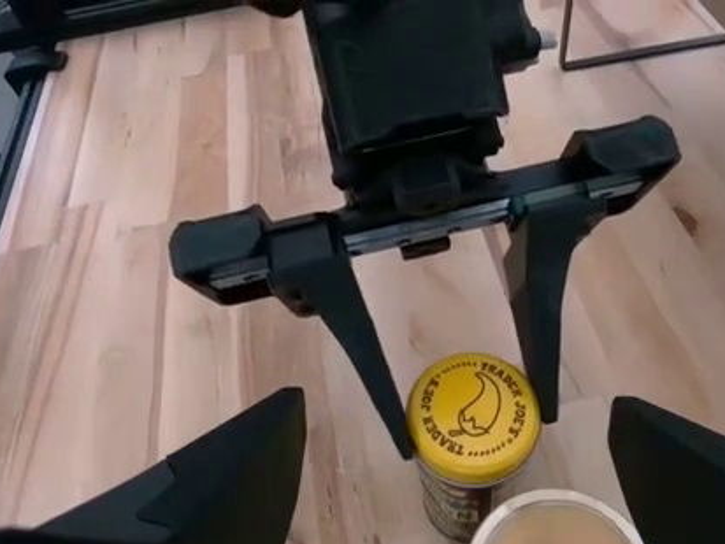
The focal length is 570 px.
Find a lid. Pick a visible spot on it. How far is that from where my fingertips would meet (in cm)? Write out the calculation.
Where the fingertips would meet: at (461, 417), depth ~ 10.9 cm
Lid: at (473, 404), depth ~ 20.4 cm
Ahead = object depth - fingertip depth = 20.4 - 10.9 = 9.5 cm
Right of the fingertips ~ 1.3 cm
Down from the fingertips ~ 1.2 cm
Distance = sqrt(ahead**2 + right**2 + down**2) = sqrt(9.5**2 + 1.3**2 + 1.2**2) = 9.7 cm
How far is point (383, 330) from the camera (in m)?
0.359
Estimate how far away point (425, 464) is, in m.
0.203
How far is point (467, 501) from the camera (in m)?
0.216
